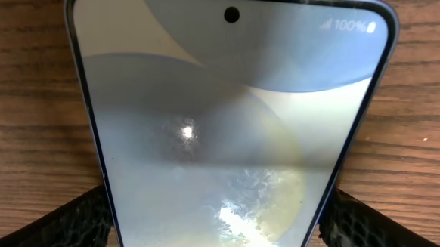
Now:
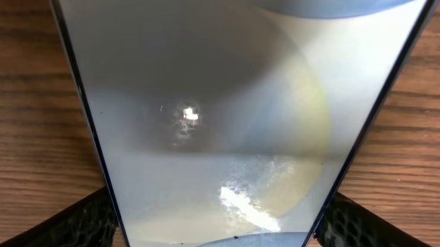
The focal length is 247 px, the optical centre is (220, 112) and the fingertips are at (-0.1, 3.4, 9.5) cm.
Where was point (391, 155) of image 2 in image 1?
[375, 194]
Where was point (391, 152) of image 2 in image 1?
[375, 191]
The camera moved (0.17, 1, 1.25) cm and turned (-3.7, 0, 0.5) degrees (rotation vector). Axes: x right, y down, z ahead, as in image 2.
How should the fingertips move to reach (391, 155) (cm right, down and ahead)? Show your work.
Match in image 1: (375, 194)
Lens distortion: small
With the camera's turn undone = (375, 194) rotated by (3.7, 0, -0.5) degrees = (373, 175)
Shift in y = 175 - 155 = 20 px
Pixels from centre = 175 - 112 = 63 px
Depth = (focal length * move down - pixels from centre * move ahead) / shift = (247 * 1 - 63 * 1.25) / 20 = (247 - 78.75) / 20 = 168.25 / 20 = 8.4 cm
Right of the camera = (x - centre x) * depth / focal length = (391 - 220) * 8.4 / 247 = 5.8 cm
Down from the camera = (y - centre y) * depth / focal length = (155 - 112) * 8.4 / 247 = 1.5 cm
From the fingertips = (right, down, depth) - fingertips = (5.8, 1.5, 8.4) - (-0.1, 3.4, 9.5) = (5.9, -1.9, -1.1) cm
Between the fingers? no
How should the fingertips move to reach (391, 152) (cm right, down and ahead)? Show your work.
Match in image 1: (375, 191)
Lens distortion: small
With the camera's turn undone = (375, 191) rotated by (3.7, 0, -0.5) degrees = (373, 172)
Shift in y = 172 - 152 = 20 px
Pixels from centre = 172 - 112 = 60 px
Depth = (focal length * move down - pixels from centre * move ahead) / shift = (247 * 1 - 60 * 1.25) / 20 = (247 - 75) / 20 = 172 / 20 = 8.6 cm
Right of the camera = (x - centre x) * depth / focal length = (391 - 220) * 8.6 / 247 = 6.0 cm
Down from the camera = (y - centre y) * depth / focal length = (152 - 112) * 8.6 / 247 = 1.4 cm
From the fingertips = (right, down, depth) - fingertips = (6.0, 1.4, 8.6) - (-0.1, 3.4, 9.5) = (6.1, -2.0, -0.9) cm
Between the fingers? no
